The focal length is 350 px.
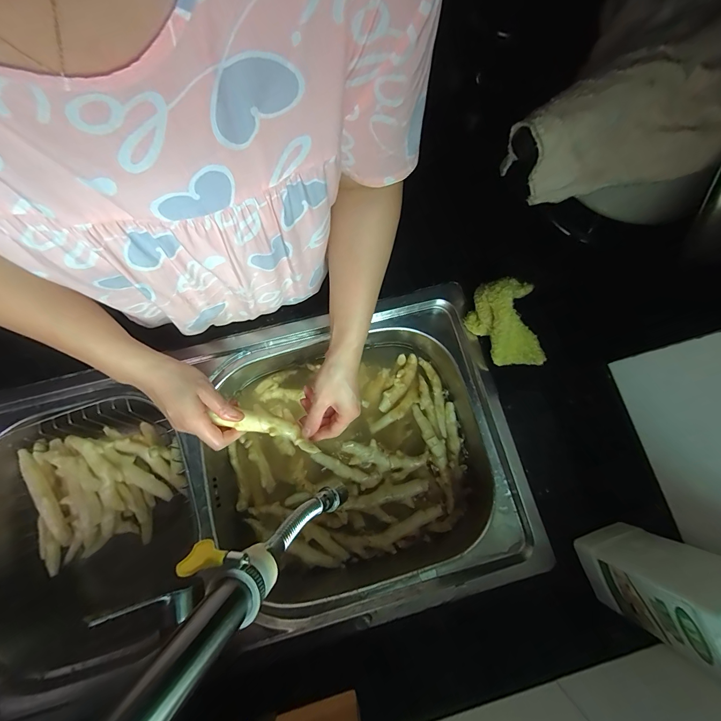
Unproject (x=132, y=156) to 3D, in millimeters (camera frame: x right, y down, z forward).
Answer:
(-137, -123, 210)

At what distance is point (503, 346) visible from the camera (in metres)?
0.476

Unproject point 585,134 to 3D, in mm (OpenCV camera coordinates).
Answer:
(201, -201, 303)

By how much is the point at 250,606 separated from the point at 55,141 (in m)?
0.272

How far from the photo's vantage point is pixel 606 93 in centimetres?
28.8

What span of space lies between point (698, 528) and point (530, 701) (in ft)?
0.787

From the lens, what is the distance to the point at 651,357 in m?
0.375

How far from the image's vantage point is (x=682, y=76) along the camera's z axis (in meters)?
0.293

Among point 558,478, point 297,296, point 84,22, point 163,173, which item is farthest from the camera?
point 558,478

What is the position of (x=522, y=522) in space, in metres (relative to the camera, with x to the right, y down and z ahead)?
(0.218, 0.218, 0.470)

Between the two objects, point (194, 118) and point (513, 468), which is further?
point (513, 468)

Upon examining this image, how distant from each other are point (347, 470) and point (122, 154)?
488mm

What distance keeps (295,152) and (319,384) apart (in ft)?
0.810

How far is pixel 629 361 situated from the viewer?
39.5 cm

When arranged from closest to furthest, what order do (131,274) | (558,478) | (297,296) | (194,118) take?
1. (194,118)
2. (131,274)
3. (297,296)
4. (558,478)

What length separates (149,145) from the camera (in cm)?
20.7

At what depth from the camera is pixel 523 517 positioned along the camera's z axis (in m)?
0.470

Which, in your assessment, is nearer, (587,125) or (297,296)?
(587,125)

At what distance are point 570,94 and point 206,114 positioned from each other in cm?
30.0

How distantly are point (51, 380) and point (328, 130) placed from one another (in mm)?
510

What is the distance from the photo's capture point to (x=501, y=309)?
17.83 inches

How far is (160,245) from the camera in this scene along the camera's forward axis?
0.923 feet

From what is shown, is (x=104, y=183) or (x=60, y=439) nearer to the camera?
(x=104, y=183)
